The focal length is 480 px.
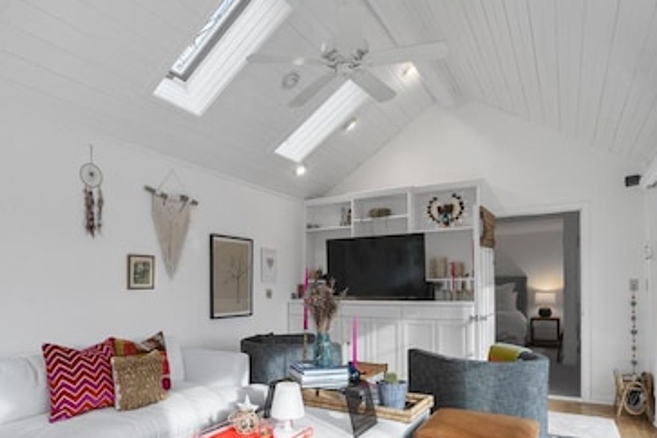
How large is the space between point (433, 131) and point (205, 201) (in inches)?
106

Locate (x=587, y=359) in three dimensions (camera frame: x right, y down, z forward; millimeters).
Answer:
(2520, 1402, 4703)

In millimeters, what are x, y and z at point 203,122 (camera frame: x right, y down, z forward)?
(-997, -734, 3872)

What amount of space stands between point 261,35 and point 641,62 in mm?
2315

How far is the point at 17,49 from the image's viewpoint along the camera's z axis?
2658 mm

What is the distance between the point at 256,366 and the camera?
3.86m

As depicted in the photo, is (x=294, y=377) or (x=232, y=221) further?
(x=232, y=221)

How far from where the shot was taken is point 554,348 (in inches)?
292

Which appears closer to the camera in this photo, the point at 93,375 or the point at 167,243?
the point at 93,375

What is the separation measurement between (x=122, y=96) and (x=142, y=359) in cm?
174

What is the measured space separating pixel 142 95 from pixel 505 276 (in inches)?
255

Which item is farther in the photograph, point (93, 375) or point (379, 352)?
point (379, 352)

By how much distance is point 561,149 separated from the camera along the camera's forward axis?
5.01 meters

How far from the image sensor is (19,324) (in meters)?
2.76

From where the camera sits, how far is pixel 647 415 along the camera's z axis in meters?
4.10

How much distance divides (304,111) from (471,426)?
3.04m

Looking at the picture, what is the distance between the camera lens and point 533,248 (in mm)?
7939

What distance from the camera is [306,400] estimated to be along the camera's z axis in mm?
2528

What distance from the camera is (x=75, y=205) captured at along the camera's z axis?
3203mm

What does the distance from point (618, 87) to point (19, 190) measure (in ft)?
12.7

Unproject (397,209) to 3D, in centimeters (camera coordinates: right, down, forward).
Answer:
(76, -7, 554)

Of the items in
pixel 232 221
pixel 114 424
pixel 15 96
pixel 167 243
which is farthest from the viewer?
pixel 232 221

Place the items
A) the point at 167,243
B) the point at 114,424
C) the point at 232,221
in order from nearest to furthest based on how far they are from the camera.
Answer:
the point at 114,424 → the point at 167,243 → the point at 232,221
